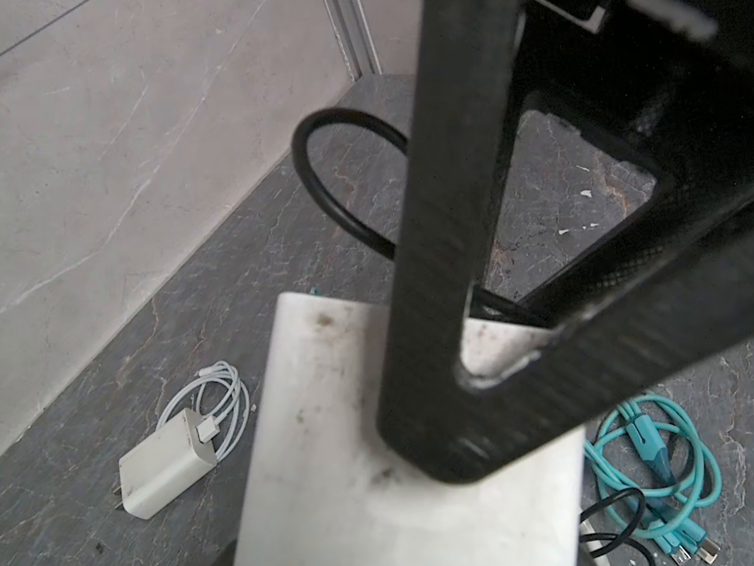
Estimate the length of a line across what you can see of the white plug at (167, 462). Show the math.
Actual span ≈ 4.7 cm
Opposite edges: (148, 437), (187, 487)
Span in the image = √((187 − 148)² + (487 − 437)²) = 63 px
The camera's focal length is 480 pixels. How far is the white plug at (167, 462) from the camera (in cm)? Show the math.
Distance from the camera = focal length × actual span ÷ span in the image = 480 × 4.7 ÷ 63 = 35.8 cm
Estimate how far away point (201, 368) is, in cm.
42.4
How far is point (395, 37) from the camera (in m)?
0.692
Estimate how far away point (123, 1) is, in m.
0.464
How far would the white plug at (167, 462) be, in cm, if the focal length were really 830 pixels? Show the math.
Distance from the camera = focal length × actual span ÷ span in the image = 830 × 4.7 ÷ 63 = 61.9 cm
